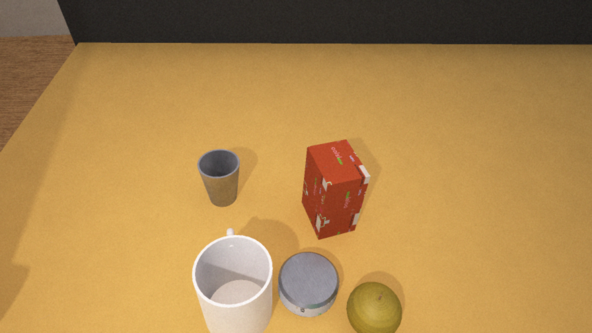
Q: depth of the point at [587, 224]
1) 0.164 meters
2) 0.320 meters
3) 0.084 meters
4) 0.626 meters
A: 4
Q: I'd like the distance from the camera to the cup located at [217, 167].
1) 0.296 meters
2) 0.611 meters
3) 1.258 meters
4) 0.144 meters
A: 2
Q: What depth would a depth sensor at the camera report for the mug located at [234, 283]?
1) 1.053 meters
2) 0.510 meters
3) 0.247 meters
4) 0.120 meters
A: 2
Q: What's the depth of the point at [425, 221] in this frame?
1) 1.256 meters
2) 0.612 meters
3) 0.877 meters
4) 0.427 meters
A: 2
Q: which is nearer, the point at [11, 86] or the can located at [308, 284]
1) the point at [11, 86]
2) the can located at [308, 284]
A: 2
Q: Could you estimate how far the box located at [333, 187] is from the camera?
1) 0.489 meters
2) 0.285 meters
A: 1
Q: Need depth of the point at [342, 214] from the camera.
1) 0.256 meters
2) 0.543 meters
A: 2
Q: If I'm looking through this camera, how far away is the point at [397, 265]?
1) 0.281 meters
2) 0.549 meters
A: 2
